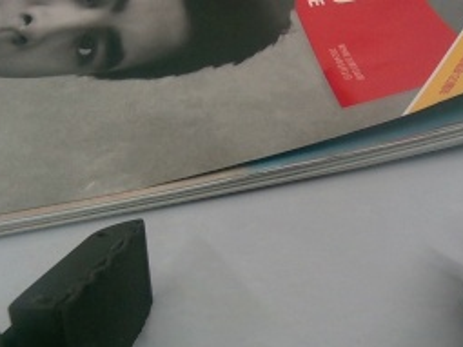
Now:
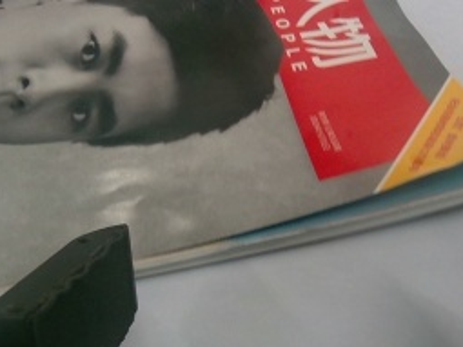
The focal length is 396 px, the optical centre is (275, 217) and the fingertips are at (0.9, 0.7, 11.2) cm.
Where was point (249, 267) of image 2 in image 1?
[268, 200]
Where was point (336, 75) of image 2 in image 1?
[356, 10]
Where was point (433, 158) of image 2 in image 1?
out of view
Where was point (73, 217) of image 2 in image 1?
[79, 146]
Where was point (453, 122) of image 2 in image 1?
out of view
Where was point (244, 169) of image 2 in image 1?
[260, 99]
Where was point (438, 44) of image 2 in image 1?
out of view
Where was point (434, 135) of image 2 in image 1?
out of view
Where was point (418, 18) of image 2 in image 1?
out of view
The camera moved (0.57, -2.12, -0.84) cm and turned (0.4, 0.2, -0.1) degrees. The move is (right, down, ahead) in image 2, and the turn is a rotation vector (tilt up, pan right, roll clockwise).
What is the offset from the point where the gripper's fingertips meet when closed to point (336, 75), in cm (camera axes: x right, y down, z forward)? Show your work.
In image 1: (356, 10)
Lens distortion: small
With the camera's turn undone = (356, 10) rotated by (-0.4, -0.2, 0.1) degrees = (355, 14)
Disparity in y = 14 − 75 = -61 px
Pixels from centre = 14 − 217 = -203 px
Depth = (focal length × move down − pixels from centre × move ahead) / disparity = (396 × (-2.12) − (-203) × (-0.84)) / (-61) = (-839.52 − 170.52) / (-61) = -1010.04 / (-61) = 16.6 cm
Right of the camera = (x − centre x) × depth / focal length = (336 − 275) × 16.6 / 396 = 2.6 cm
Down from the camera = (y − centre y) × depth / focal length = (75 − 217) × 16.6 / 396 = -6.0 cm
Offset = (right, down, depth) − fingertips = (2.6, -6.0, 16.6) − (0.9, 0.7, 11.2) = (1.7, -6.7, 5.4) cm
Between the fingers? no
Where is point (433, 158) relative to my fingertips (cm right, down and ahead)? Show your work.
In image 1: out of view, so can't triangulate
Depth ≈ 13.3 cm
Right of the camera = (x − centre x) × depth / focal length = (433 − 275) × 13.3 / 396 = 5.3 cm
Down from the camera = (y − centre y) × depth / focal length = (158 − 217) × 13.3 / 396 = -2.0 cm
Offset = (right, down, depth) − fingertips = (5.3, -2.0, 13.3) − (0.9, 0.7, 11.2) = (4.4, -2.7, 2.1) cm
Between the fingers? no
